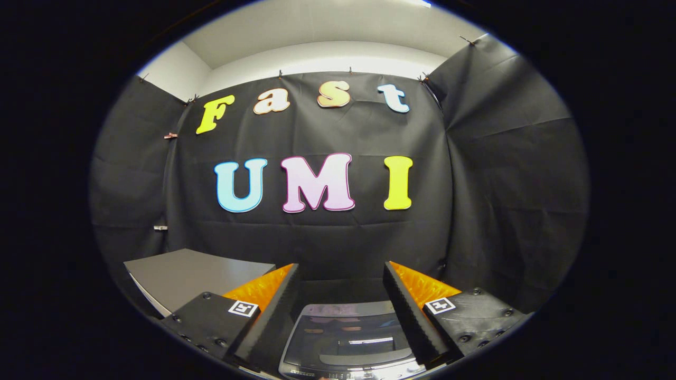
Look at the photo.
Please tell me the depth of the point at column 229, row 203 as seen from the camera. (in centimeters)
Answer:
79.3 cm from the camera.
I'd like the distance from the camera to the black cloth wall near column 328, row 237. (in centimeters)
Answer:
82.0 cm, roughly.
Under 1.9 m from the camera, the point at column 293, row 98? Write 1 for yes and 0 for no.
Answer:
1
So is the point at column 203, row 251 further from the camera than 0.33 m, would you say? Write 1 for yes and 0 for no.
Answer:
1
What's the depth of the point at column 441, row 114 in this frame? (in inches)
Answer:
Around 34.4 in.
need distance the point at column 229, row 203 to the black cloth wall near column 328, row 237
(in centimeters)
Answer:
The distance is about 56.8 cm.
